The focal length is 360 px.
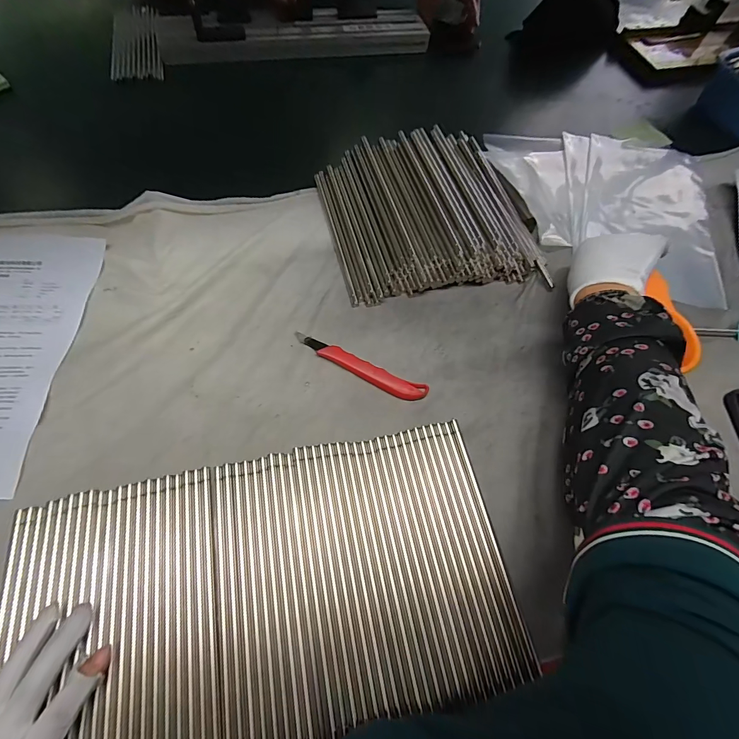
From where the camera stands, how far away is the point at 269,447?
0.345m

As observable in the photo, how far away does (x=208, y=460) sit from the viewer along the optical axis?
33.4cm

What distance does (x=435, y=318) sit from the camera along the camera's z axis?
16.99 inches

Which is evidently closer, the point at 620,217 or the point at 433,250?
the point at 433,250

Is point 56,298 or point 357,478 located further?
point 56,298

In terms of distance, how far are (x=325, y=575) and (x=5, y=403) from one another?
342mm

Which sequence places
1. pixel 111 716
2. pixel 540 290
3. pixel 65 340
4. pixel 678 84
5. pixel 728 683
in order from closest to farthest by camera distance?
pixel 728 683 < pixel 111 716 < pixel 65 340 < pixel 540 290 < pixel 678 84

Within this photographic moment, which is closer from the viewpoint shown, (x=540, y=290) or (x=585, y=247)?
(x=585, y=247)

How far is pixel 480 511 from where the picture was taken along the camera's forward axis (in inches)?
13.12

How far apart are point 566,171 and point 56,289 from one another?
72.4 cm

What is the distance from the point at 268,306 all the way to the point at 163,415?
16.1 centimetres

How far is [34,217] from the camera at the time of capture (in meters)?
0.440

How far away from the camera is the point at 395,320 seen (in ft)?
1.402

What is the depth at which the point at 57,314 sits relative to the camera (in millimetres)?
387

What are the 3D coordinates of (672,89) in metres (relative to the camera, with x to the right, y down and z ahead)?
(0.580, -0.536, 0.696)

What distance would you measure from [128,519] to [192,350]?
0.170 metres

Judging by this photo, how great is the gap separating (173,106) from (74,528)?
0.673 meters

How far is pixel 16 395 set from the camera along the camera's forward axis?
341 millimetres

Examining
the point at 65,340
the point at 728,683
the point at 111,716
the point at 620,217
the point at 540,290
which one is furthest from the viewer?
the point at 620,217

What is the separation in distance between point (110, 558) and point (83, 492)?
0.211 feet

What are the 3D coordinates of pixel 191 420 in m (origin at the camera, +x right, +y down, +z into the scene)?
(-0.175, 0.050, 0.350)

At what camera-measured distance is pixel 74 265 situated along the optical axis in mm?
415

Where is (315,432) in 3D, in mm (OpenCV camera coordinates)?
(-53, 63, 356)
